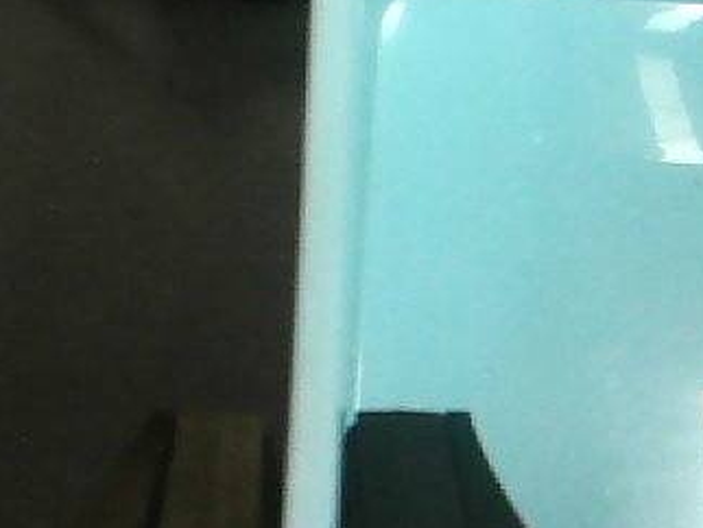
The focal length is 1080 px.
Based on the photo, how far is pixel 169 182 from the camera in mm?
596

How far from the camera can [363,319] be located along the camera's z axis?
0.196m

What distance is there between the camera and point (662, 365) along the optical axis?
0.644 feet

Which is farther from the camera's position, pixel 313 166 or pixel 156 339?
pixel 156 339

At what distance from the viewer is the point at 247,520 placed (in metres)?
0.087

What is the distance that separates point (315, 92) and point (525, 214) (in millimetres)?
111

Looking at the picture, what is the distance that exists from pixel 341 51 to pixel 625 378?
0.112 metres

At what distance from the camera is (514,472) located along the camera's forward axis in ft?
0.612

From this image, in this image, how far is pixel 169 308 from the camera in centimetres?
55.0

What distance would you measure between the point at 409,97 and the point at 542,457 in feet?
0.233

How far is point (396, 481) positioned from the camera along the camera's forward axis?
91mm

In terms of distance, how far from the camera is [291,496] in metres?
0.082

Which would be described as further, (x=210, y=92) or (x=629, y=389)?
(x=210, y=92)

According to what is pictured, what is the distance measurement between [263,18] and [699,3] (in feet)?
1.491

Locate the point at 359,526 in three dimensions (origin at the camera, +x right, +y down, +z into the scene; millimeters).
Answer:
(0, 20, 85)

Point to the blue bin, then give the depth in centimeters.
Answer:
(662, 350), 19.7 centimeters

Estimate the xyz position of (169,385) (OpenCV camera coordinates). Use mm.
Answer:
(-89, 59, 532)

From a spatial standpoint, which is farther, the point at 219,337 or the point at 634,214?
the point at 219,337
